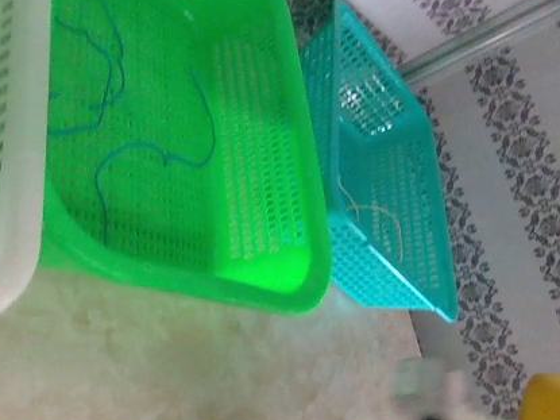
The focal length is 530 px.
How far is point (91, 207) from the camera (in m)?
0.38
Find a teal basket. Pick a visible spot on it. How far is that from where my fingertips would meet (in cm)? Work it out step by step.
Where the fingertips would meet: pixel (254, 398), depth: about 9.4 cm
Teal basket: pixel (371, 124), depth: about 79.5 cm
Forward = object depth - fingertip depth = 79.5 - 9.4 = 70.1 cm
Right of the fingertips: about 18.1 cm
Down from the fingertips: about -15.3 cm
Straight-line distance = sqrt(forward^2 + right^2 + down^2) = sqrt(70.1^2 + 18.1^2 + (-15.3)^2) = 74.0 cm
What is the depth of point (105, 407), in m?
0.34
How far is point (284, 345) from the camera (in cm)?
50.2
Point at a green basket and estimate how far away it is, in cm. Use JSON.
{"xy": [185, 182], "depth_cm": 46.4}
